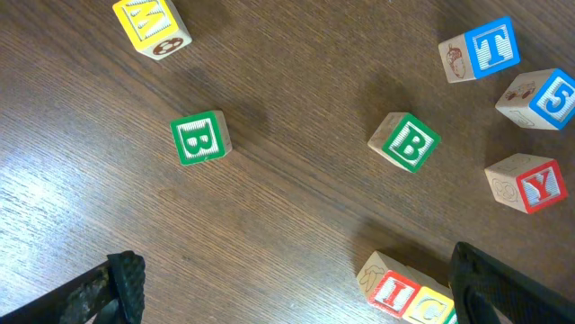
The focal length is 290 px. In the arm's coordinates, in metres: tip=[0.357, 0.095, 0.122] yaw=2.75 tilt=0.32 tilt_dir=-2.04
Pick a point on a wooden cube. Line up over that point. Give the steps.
Wooden cube: pixel (524, 176)
Where the gripper would land: (281, 183)
Gap right in the image ≈ 0.167 m
Gap up in the image ≈ 0.010 m
Image right, in the arm's axes = (cos(yaw), sin(yaw)) = (cos(2.75), sin(2.75)) = (-0.924, 0.382)
Image up, in the arm's axes = (-sin(yaw), cos(yaw)) = (-0.382, -0.924)
Move = gap right × image right + gap up × image up = 0.167 × (-0.924, 0.382) + 0.010 × (-0.382, -0.924) = (-0.158, 0.055) m
Goal = tip + move = (0.357, 0.095) + (-0.158, 0.055) = (0.199, 0.150) m
Length of the move = √((-0.158)² + 0.055²) = 0.167 m
Lined up to begin with (within 0.02 m)? 0.167 ≥ 0.02, so no
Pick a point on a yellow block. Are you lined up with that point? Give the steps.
Yellow block: pixel (429, 309)
Where the gripper would land: (281, 183)
Gap right in the image ≈ 0.109 m
Gap up in the image ≈ -0.089 m
Image right, in the arm's axes = (cos(yaw), sin(yaw)) = (cos(2.75), sin(2.75)) = (-0.924, 0.382)
Image up, in the arm's axes = (-sin(yaw), cos(yaw)) = (-0.382, -0.924)
Move = gap right × image right + gap up × image up = 0.109 × (-0.924, 0.382) + (-0.089) × (-0.382, -0.924) = (-0.067, 0.124) m
Goal = tip + move = (0.357, 0.095) + (-0.067, 0.124) = (0.290, 0.219) m
Length of the move = √((-0.067)² + 0.124²) = 0.141 m
Lined up (within 0.02 m)? 0.141 ≥ 0.02, so no
